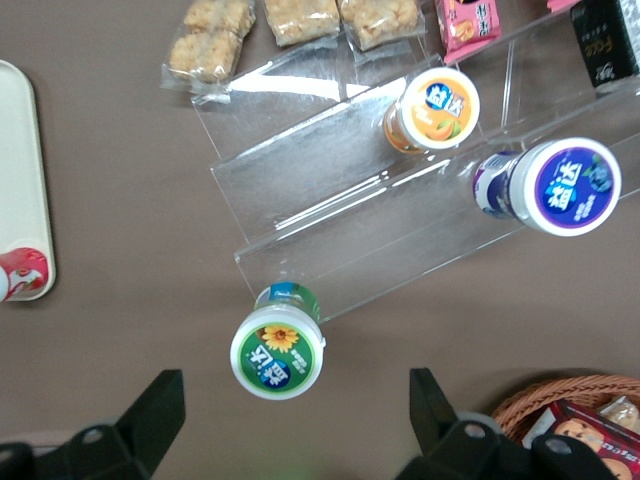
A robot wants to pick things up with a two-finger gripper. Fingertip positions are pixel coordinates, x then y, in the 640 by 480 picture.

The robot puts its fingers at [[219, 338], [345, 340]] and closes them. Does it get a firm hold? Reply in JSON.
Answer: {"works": true}

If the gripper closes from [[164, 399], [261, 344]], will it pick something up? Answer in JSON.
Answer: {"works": false, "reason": "finger_hits_object"}

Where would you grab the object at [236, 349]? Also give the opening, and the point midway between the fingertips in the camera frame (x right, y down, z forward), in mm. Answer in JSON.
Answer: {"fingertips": [[224, 322], [337, 350]], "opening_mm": 76, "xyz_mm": [-28, 63, 253]}

